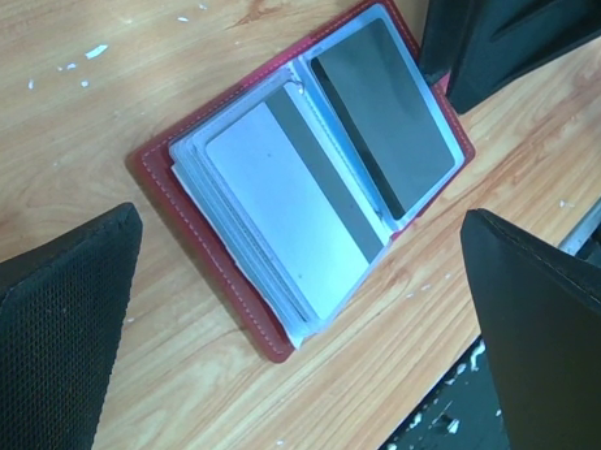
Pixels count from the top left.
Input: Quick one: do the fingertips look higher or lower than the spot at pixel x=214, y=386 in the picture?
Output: The fingertips are higher in the picture.
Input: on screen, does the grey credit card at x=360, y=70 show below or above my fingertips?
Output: In the image, the grey credit card at x=360, y=70 is above the fingertips.
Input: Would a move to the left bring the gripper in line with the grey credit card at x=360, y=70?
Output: no
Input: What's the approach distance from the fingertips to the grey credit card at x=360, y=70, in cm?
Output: Something like 11.6 centimetres.
